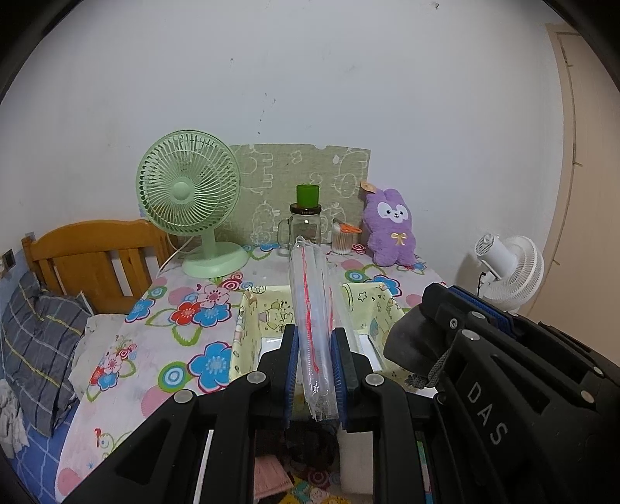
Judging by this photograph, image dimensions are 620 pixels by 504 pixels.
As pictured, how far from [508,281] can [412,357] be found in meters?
0.772

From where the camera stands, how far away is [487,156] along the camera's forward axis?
1.995 feet

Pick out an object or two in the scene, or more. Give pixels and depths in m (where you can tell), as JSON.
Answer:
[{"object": "clear crinkly plastic sleeve", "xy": [310, 310]}, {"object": "pale yellow fabric box", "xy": [248, 330]}, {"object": "ribbed mint desk fan", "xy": [190, 202], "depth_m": 0.384}]

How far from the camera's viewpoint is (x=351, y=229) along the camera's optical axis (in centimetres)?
58.5

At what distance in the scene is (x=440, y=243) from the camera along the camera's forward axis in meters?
0.758

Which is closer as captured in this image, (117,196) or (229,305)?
(229,305)

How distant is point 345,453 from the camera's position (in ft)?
0.654

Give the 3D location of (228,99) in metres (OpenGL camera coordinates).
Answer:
(-0.220, 0.446, -0.474)

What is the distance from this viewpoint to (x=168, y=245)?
0.600 metres

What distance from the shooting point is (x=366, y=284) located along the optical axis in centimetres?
32.9

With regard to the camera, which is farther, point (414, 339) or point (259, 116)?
point (259, 116)

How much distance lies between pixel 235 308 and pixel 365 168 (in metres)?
0.501

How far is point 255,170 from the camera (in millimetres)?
584

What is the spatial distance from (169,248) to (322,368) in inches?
25.98

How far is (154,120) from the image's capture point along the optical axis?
45.6 centimetres

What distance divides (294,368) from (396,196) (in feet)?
2.101

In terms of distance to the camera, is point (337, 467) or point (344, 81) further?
point (344, 81)

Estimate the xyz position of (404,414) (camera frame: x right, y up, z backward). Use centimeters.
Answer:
(2.6, -4.1, -5.6)
